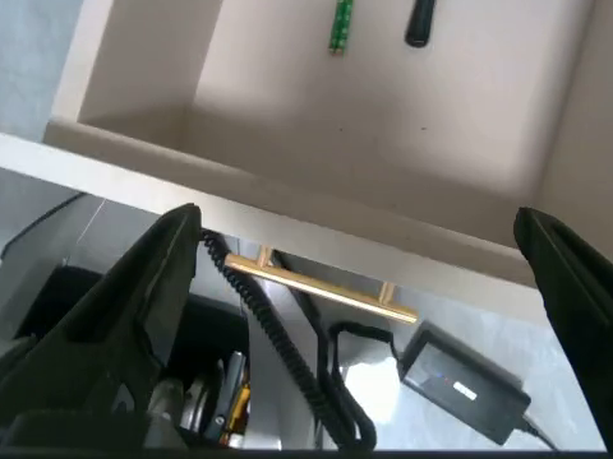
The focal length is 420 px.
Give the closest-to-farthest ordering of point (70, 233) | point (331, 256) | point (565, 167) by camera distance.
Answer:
point (331, 256), point (565, 167), point (70, 233)

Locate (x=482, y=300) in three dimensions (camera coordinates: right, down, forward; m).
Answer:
(0.088, 0.036, 0.204)

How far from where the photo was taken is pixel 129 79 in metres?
0.30

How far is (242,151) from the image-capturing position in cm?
40.0

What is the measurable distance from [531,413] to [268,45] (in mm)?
721

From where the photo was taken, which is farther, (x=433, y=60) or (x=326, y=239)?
(x=433, y=60)

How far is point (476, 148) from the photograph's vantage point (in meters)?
0.38

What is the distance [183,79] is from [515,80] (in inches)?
12.12

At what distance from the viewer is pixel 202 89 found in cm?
40.6

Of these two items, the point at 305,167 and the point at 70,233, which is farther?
the point at 70,233

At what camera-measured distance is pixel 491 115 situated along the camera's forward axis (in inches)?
15.15

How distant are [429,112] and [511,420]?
57.3 cm

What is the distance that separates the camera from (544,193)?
0.35 m

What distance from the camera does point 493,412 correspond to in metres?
0.69

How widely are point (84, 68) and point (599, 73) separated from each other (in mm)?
365

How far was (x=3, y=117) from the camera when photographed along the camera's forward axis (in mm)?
870

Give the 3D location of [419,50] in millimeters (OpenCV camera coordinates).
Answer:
(110, -174, 397)
